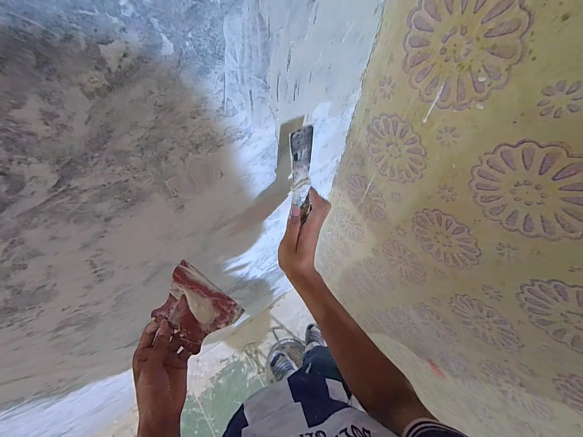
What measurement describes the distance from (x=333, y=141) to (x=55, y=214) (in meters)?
0.376

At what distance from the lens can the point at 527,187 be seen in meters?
0.245

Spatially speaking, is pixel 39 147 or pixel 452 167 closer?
pixel 39 147

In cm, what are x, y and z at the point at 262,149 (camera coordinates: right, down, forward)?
(-3.7, -8.9, 33.0)

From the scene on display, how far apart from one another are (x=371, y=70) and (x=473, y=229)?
0.243 meters

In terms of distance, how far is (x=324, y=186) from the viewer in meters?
0.585

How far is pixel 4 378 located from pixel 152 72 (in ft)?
1.793

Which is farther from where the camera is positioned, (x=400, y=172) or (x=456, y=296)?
(x=456, y=296)

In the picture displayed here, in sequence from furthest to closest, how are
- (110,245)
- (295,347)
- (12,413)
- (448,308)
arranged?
(295,347) → (12,413) → (448,308) → (110,245)

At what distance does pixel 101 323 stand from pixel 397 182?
556 mm

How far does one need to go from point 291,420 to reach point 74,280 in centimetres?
38.7

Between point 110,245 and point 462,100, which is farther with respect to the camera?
point 110,245

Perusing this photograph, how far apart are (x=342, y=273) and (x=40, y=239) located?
904mm

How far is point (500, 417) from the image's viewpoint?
1.823 ft

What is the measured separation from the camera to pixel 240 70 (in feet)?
0.725

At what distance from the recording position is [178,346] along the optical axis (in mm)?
417

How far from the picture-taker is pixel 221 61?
20.4 centimetres

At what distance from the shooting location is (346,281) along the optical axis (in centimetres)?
102.6

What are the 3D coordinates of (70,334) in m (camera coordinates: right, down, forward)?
(-0.357, 0.187, 0.414)

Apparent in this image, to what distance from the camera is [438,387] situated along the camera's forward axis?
2.542 ft

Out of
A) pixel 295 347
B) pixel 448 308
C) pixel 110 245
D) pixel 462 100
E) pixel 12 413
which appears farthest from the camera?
pixel 295 347

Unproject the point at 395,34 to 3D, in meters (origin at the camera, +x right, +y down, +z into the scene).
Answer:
(0.110, -0.195, 0.271)

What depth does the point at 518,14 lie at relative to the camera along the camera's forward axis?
18.5 cm
